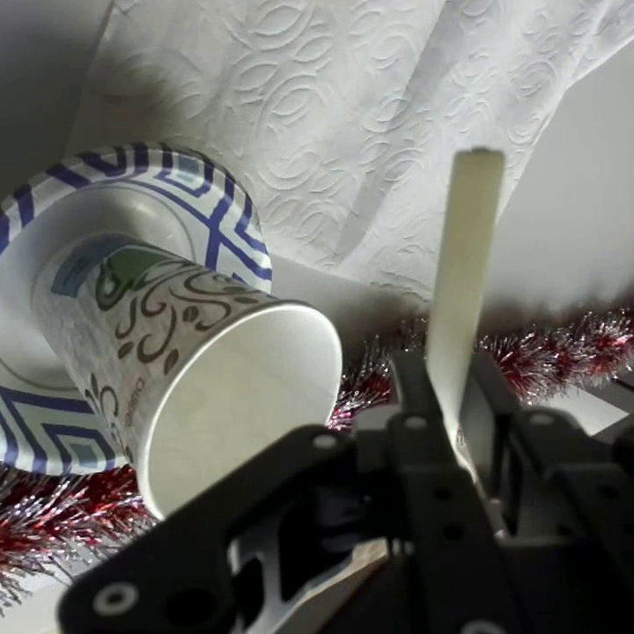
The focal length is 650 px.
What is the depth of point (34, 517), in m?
0.291
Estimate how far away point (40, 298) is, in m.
0.262
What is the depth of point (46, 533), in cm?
29.9
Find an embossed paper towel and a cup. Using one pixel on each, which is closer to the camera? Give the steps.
Embossed paper towel: at (333, 93), depth: about 33.1 cm
Cup: at (152, 318), depth: about 21.7 cm
Depths: 21.7 < 33.1
Closer to the camera: cup
